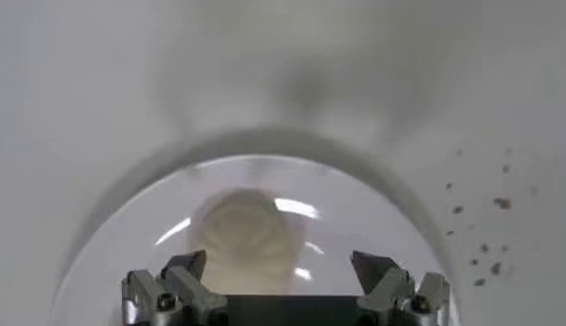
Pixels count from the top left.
Operator: Tell me if the point at (236, 119) is nearer to the camera than 15 cm. Answer yes or no.
Robot: No.
Operator: Say how far the point at (27, 0) is from the point at (402, 120).
Robot: ~32.0 cm
Operator: Which is nearer in depth, the point at (1, 24) or the point at (553, 233)?
Robot: Should be the point at (1, 24).
Operator: Tell me the distance between the camera and the point at (331, 192).
Robot: It's about 30.3 cm away.
